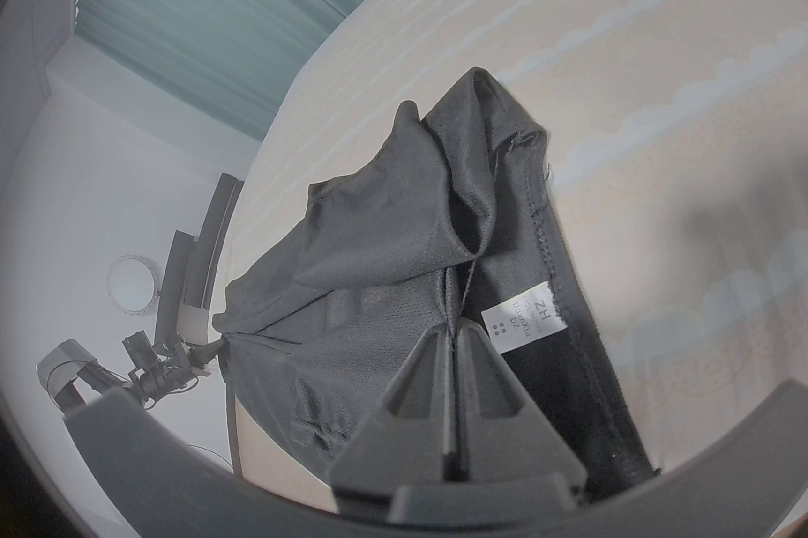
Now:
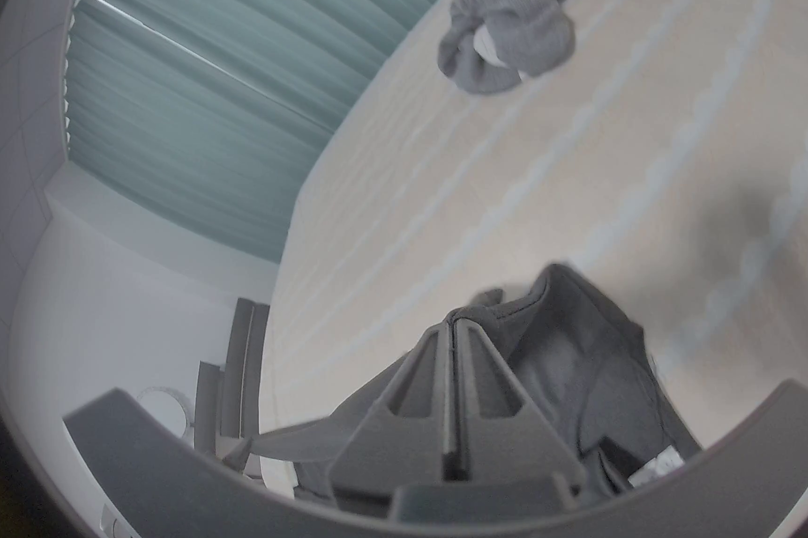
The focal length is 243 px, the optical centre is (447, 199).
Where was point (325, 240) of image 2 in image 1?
[309, 102]
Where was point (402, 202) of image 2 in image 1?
[381, 56]
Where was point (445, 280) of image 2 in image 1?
[391, 108]
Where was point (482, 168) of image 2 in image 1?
[456, 22]
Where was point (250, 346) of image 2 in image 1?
[226, 222]
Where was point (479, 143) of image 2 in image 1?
[462, 5]
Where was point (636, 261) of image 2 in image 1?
[558, 80]
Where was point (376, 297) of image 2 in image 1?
[332, 135]
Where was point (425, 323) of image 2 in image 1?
[362, 146]
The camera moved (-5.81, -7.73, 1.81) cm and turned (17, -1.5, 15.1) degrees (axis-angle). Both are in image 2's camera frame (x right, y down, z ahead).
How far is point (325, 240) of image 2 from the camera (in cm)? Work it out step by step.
In image 1: (309, 102)
Lens distortion: too large to triangulate
Depth by eye ≈ 52.5 cm
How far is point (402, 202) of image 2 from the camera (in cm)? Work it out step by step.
In image 1: (381, 56)
Lens distortion: too large to triangulate
Depth by eye ≈ 33.1 cm
